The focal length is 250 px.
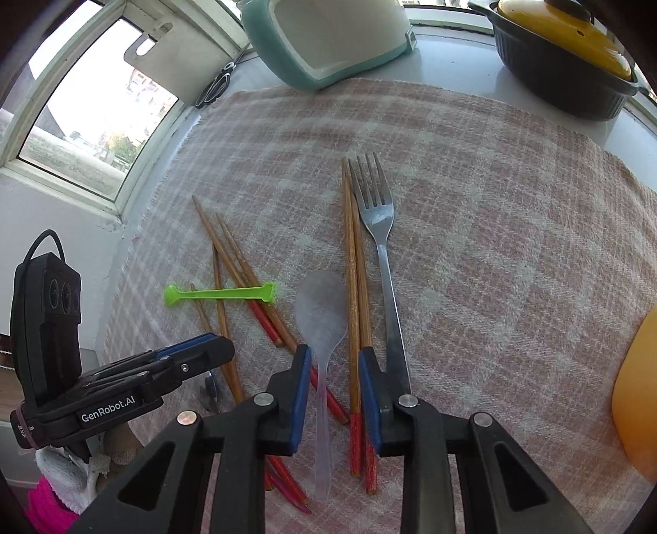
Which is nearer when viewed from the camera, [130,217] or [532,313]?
[532,313]

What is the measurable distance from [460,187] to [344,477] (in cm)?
21.0

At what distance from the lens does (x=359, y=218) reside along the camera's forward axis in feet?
0.544

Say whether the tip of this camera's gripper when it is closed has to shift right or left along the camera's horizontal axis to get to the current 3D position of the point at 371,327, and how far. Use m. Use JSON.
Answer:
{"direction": "right", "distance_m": 0.023}

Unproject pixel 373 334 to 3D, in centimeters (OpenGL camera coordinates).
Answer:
(2.5, -2.9, -14.7)

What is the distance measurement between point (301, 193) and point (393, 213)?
79 mm

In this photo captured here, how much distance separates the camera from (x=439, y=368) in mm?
130

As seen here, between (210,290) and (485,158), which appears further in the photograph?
(210,290)

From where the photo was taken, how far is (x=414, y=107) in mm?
169

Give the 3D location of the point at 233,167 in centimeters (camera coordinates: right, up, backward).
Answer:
(-10.8, 13.1, -24.2)

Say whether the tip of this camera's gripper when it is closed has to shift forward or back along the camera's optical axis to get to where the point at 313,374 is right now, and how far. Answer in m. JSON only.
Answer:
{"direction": "forward", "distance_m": 0.029}

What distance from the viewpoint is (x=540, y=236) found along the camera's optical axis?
0.116m

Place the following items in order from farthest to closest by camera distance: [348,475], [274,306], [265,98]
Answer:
[265,98], [274,306], [348,475]

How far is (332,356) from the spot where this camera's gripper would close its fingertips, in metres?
0.030

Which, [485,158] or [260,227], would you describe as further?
[260,227]

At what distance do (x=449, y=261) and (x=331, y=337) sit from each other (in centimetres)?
8.7

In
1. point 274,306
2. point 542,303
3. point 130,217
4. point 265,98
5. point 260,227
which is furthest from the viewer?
point 130,217

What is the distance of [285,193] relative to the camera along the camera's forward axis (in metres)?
0.201

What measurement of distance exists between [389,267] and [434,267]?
0.028 m

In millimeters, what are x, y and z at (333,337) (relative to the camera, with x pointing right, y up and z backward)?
(2, -33, -160)

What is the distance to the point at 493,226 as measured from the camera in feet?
0.430

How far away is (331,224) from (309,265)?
33 mm

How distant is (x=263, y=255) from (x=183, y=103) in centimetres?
50.0

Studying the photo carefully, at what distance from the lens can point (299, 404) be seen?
0.081 metres

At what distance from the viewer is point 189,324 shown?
0.220 m

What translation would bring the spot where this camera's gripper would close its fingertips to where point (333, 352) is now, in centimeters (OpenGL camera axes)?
(0.0, -0.6, -2.9)

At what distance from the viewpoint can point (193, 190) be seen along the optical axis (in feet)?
0.885
